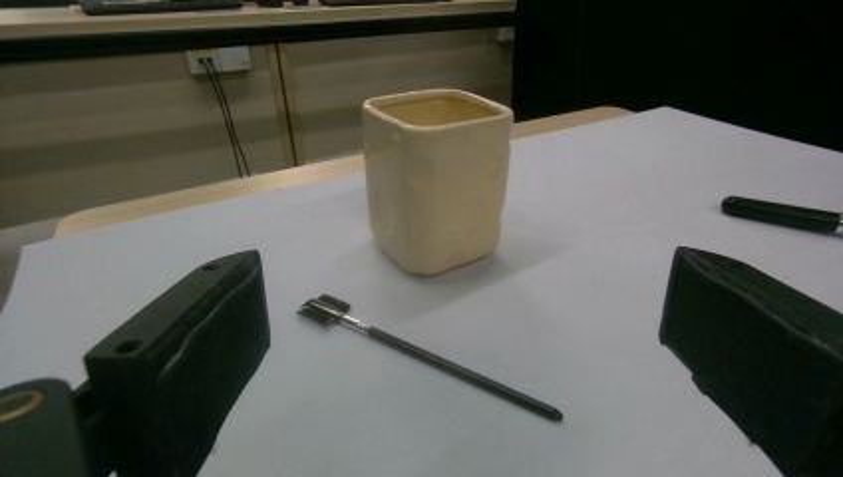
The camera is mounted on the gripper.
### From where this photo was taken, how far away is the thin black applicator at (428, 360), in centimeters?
23.9 cm

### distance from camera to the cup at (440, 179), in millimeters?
258 mm

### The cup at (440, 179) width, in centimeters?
9.5 cm

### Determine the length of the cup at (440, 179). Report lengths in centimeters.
13.5 cm

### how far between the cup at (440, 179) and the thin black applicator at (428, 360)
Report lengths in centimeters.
10.5 cm

